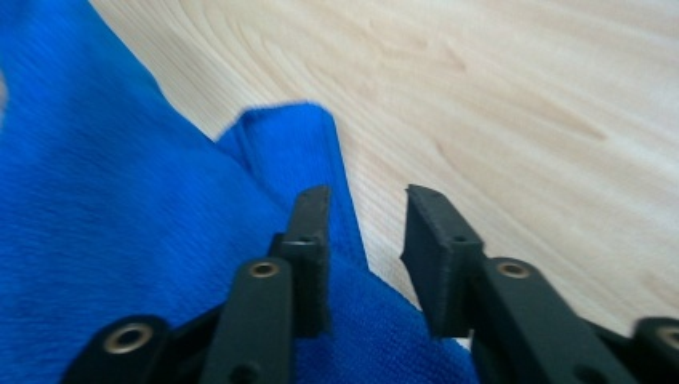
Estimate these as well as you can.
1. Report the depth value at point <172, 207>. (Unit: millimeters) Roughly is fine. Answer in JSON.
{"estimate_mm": 141}
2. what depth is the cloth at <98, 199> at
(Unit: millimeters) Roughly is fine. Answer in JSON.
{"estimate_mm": 126}
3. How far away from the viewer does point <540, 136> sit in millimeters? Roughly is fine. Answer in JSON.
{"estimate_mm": 158}
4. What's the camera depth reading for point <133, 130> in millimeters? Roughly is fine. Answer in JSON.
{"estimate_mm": 149}
